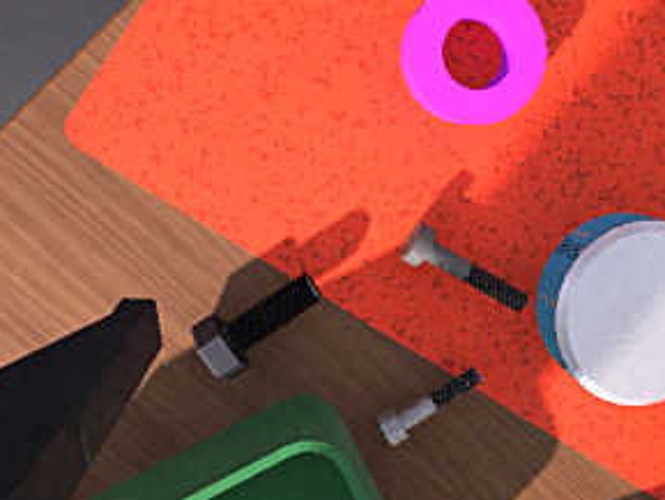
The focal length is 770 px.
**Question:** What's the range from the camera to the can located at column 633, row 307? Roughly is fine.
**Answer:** about 33 cm

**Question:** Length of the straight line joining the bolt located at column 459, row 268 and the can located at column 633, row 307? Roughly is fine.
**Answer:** about 8 cm

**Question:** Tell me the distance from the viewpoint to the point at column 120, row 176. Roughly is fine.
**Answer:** about 34 cm

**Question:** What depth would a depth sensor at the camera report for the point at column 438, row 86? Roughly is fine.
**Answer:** about 32 cm

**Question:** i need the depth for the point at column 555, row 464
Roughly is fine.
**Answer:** about 38 cm

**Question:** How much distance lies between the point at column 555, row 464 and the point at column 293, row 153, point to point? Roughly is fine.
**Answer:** about 20 cm

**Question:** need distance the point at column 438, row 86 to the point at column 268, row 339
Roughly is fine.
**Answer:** about 14 cm

